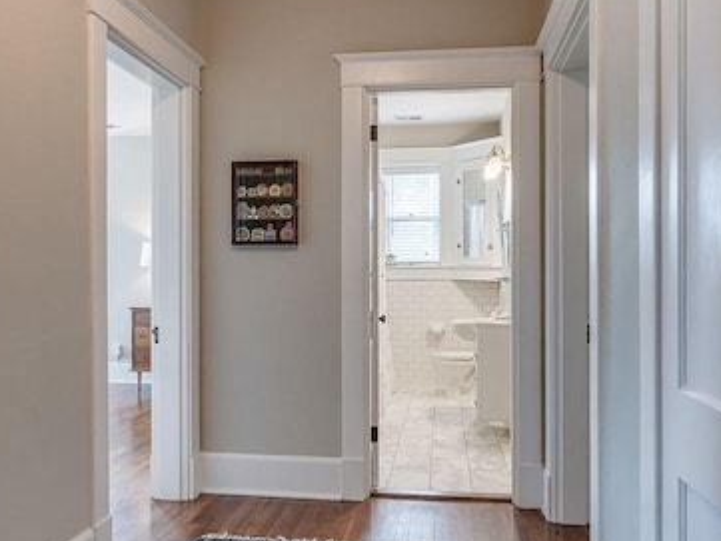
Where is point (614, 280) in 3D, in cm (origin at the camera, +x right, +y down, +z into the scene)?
(74, 3, 181)

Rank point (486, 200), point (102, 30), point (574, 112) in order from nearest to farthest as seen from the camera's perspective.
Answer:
point (102, 30) → point (574, 112) → point (486, 200)

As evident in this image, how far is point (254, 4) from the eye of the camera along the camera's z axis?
326 centimetres

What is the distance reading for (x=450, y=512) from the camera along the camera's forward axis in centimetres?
299

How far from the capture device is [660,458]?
1337 mm

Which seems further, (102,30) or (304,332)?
(304,332)

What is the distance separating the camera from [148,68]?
284 centimetres

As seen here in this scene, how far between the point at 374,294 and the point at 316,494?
1.07 metres

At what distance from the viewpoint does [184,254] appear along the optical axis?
3.14 metres

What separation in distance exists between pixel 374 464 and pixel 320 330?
77cm

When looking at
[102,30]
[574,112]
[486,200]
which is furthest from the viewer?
[486,200]

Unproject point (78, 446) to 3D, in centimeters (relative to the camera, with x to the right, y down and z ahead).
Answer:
(-102, 64, 225)

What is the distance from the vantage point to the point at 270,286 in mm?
3235

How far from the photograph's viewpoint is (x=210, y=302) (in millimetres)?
3272

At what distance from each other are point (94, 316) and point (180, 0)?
5.51ft

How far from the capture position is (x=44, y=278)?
2.06 meters

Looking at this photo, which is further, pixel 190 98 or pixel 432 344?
pixel 432 344

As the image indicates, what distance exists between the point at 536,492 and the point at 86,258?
2294 millimetres

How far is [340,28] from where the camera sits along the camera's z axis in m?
3.20

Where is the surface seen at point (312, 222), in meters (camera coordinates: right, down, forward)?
(-0.25, -0.25, 3.21)

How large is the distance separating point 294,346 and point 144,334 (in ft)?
9.82

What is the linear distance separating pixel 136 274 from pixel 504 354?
159 inches
